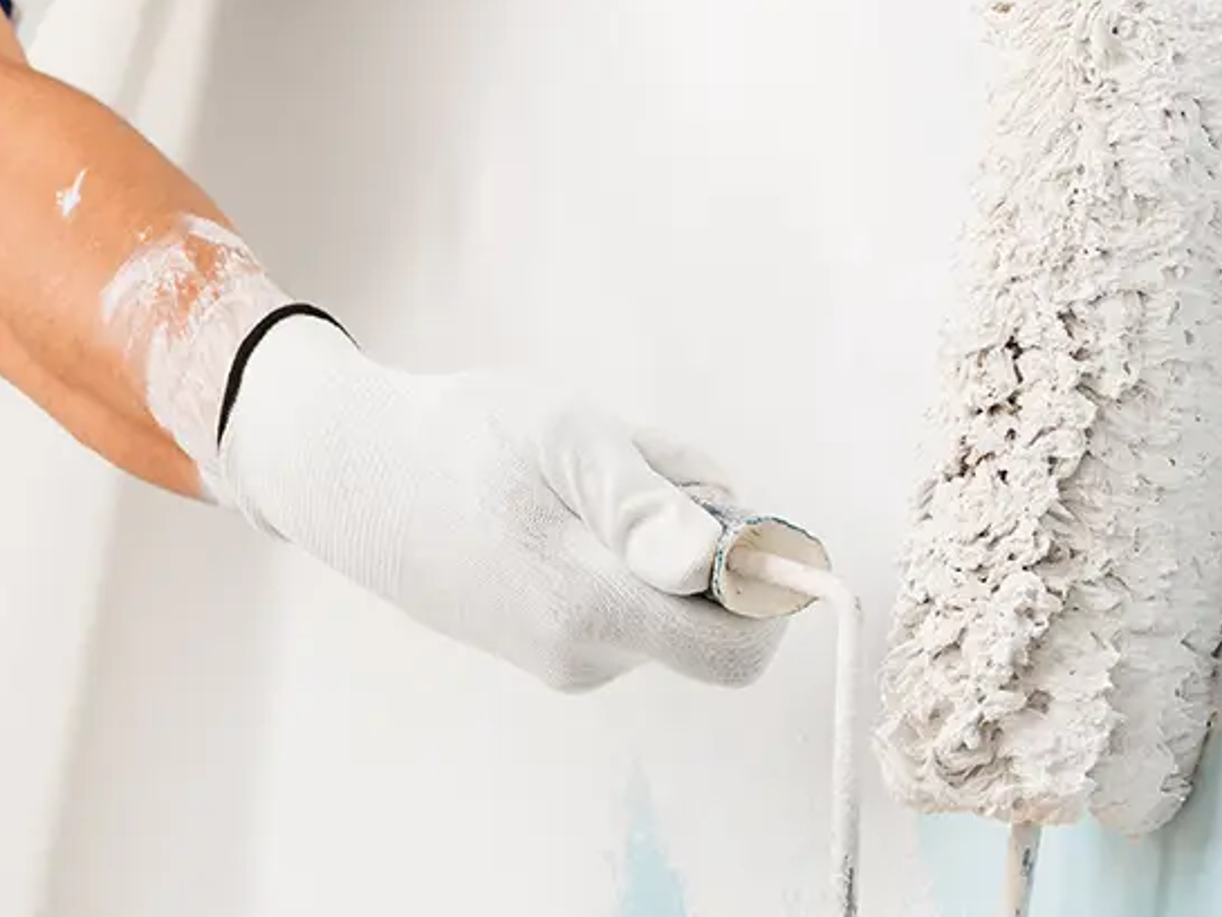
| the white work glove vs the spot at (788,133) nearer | The white work glove. |
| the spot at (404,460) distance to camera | 24 inches. |
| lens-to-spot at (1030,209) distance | 24 inches. |
